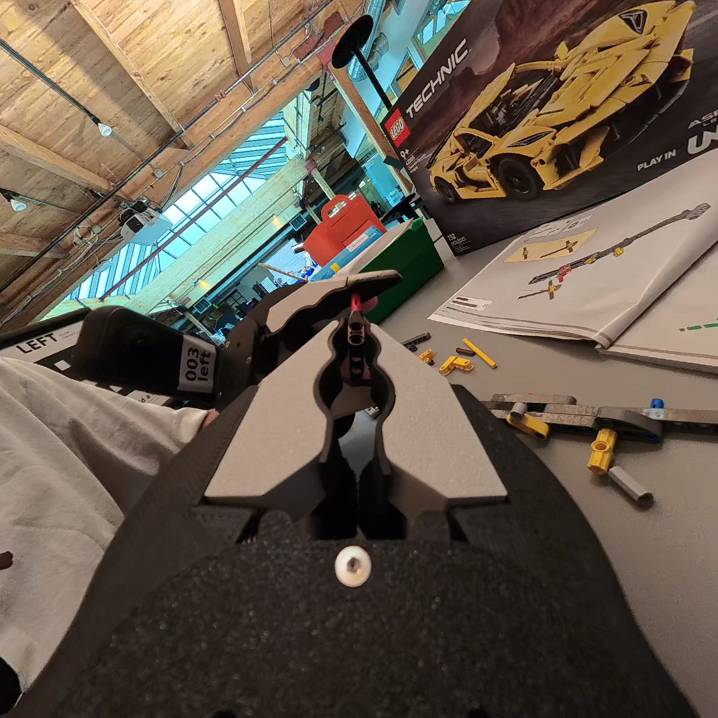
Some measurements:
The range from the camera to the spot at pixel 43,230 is 3.99m.
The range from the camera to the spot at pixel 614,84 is 0.29m.
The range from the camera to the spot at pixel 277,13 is 3.79m.
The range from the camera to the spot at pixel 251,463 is 0.07m.
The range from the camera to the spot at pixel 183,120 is 4.12m.
